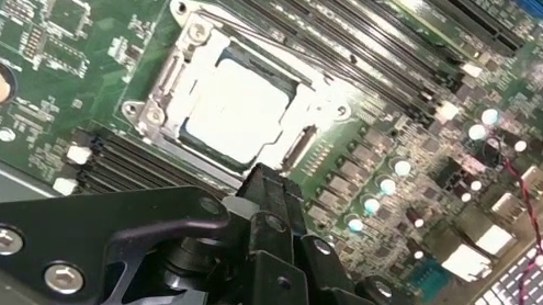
(1) What does the cpu measure across?
A: 0.6 inches
B: 3.1 inches
C: 1.0 inches
D: 1.8 inches
Solution: D
